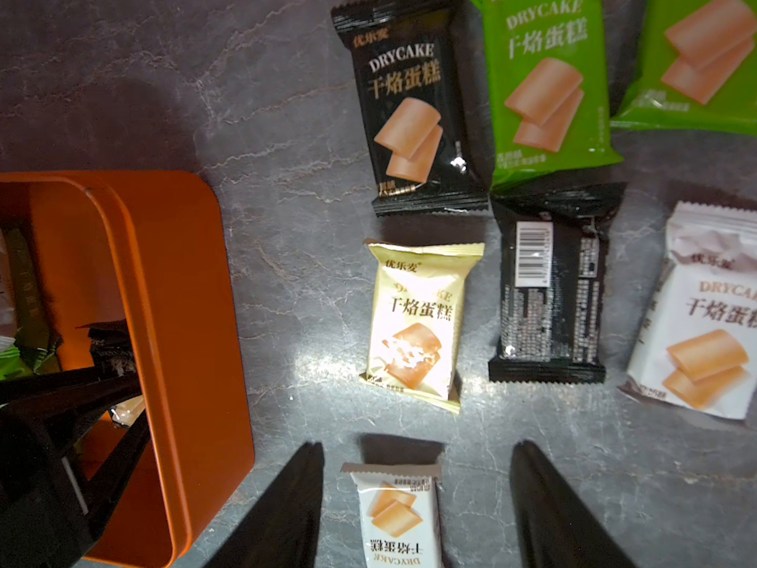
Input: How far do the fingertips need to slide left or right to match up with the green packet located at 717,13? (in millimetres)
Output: 105 to the right
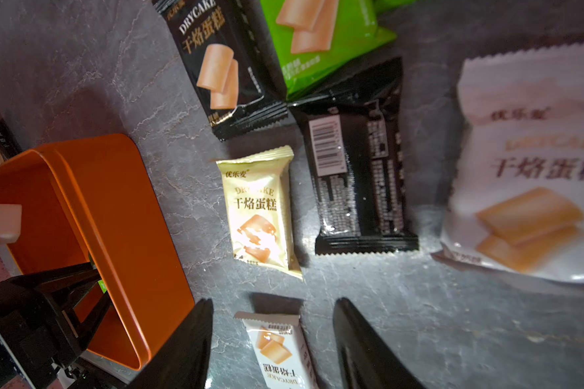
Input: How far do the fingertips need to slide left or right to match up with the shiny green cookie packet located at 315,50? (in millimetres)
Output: 19 to the right
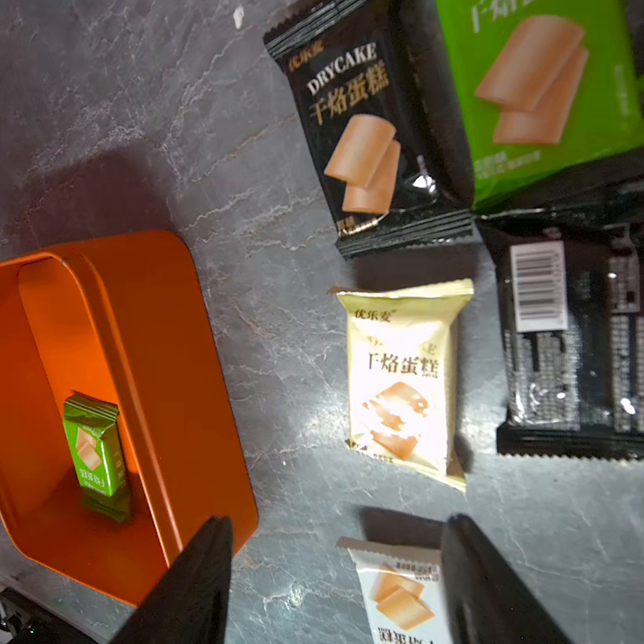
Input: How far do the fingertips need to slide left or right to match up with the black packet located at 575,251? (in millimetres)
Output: 73 to the right
